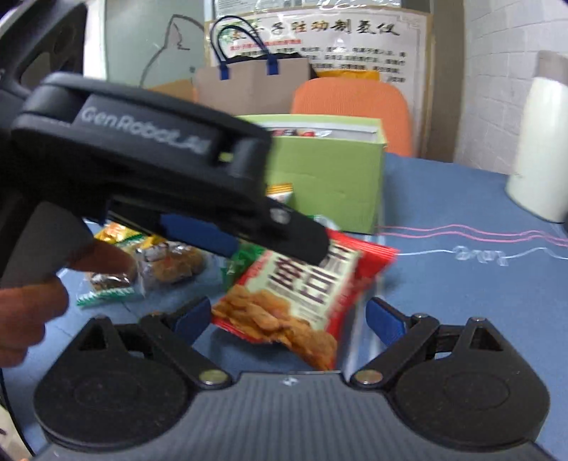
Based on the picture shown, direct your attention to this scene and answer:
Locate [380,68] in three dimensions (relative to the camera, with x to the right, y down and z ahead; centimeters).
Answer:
(34.0, -65.8, 83.6)

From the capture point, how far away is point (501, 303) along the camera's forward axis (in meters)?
0.164

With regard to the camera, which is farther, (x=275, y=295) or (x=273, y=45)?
(x=273, y=45)

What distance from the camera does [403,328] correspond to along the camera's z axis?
0.094 m

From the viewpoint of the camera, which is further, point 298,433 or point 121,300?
point 121,300

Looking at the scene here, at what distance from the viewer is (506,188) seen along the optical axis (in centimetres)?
32.7

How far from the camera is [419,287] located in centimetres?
19.0

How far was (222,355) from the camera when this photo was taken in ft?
0.496

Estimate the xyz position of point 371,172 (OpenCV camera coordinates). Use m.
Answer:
(0.063, -0.053, 0.204)

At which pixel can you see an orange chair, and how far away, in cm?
(351, 110), 67.2 cm

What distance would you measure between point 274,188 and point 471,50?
991 mm

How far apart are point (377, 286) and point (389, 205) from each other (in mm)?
140

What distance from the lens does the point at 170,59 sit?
1.037 meters

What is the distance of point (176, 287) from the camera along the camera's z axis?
202mm

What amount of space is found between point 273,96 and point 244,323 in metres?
0.849

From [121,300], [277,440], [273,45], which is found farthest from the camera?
[273,45]

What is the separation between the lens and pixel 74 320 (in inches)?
6.48

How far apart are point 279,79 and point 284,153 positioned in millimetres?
721
